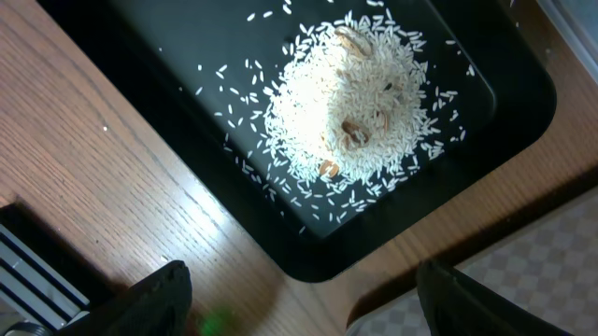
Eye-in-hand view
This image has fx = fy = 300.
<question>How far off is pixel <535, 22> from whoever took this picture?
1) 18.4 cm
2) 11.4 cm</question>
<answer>1</answer>
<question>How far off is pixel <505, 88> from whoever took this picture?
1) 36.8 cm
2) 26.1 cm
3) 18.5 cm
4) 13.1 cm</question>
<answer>3</answer>
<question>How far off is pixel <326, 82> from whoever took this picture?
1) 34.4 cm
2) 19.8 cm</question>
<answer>2</answer>
